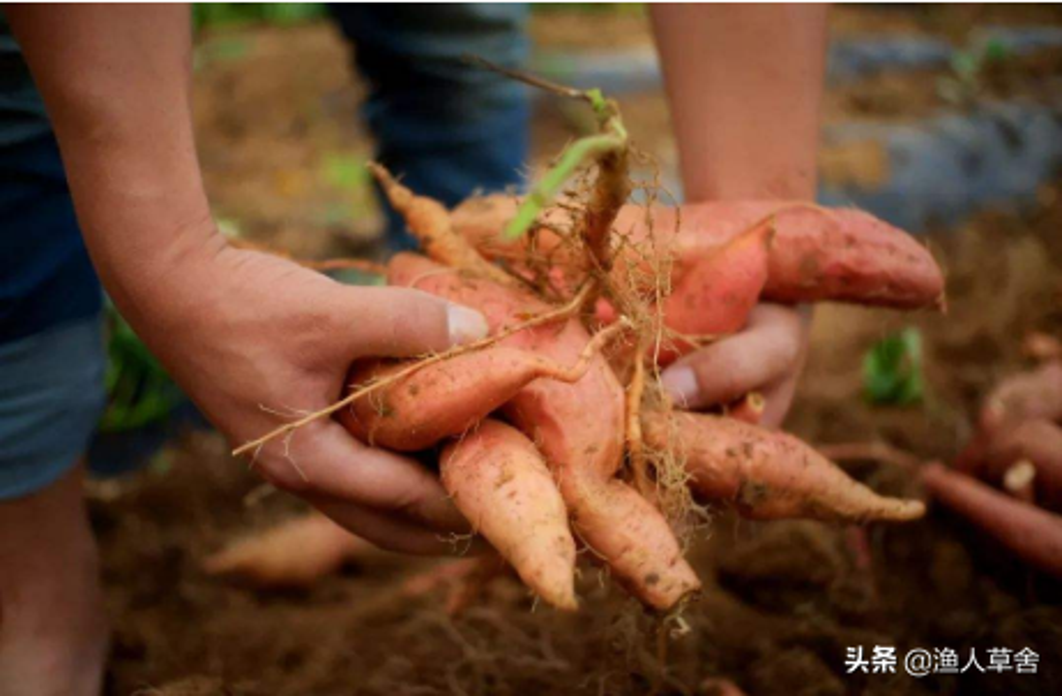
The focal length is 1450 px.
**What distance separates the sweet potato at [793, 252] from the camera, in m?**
0.633 m

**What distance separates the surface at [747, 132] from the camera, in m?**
0.665 m

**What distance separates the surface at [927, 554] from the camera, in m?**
0.746 m

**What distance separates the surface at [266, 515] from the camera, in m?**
0.833 m

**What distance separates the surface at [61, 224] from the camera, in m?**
0.626 m

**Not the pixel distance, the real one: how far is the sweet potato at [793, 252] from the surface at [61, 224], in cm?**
31.7 cm

